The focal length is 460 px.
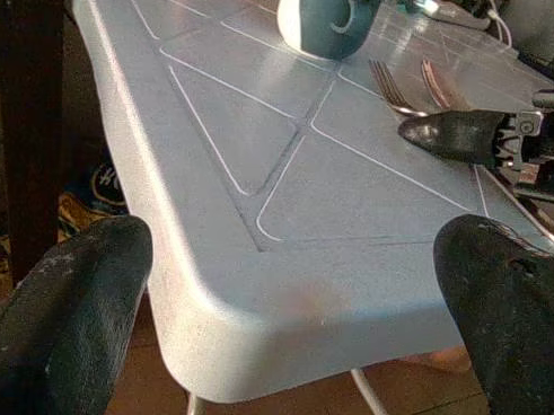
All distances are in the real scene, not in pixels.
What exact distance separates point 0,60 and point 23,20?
0.048 meters

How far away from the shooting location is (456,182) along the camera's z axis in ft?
0.865

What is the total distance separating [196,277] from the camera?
148mm

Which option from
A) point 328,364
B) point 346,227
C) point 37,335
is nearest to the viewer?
point 37,335

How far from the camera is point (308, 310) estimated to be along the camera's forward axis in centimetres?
15.0

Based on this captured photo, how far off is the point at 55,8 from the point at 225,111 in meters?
0.287

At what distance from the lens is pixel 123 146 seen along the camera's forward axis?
226mm

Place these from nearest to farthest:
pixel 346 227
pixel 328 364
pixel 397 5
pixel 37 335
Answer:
pixel 37 335 → pixel 328 364 → pixel 346 227 → pixel 397 5

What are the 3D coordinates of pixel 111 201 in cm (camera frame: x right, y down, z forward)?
(-31.5, -1.1, 86.1)

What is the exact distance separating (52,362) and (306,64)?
317mm

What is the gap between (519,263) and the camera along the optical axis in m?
0.078

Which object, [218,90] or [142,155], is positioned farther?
[218,90]

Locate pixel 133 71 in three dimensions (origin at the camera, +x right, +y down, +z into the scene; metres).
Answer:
(-0.079, -0.075, 0.250)

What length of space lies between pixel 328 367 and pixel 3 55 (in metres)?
0.443

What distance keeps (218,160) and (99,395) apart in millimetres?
141

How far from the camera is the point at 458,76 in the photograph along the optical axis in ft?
1.592

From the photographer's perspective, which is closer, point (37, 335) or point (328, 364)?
point (37, 335)

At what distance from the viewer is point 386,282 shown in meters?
0.175

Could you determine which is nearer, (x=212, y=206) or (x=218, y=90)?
(x=212, y=206)

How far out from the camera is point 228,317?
0.462 ft

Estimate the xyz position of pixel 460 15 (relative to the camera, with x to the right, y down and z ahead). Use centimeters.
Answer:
(32.0, -33.4, 80.4)

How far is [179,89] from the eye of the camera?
249 mm

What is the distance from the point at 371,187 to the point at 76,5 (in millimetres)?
301
